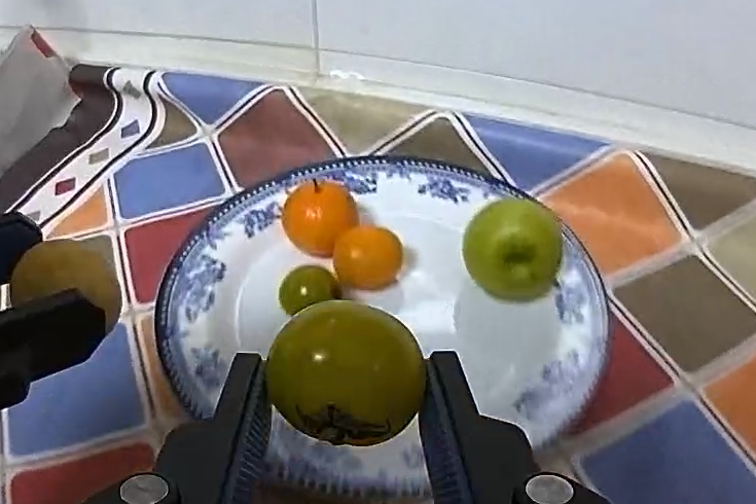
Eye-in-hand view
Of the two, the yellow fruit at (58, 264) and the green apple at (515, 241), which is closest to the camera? The yellow fruit
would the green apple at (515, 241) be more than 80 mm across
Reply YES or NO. NO
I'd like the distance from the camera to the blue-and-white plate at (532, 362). 271 mm
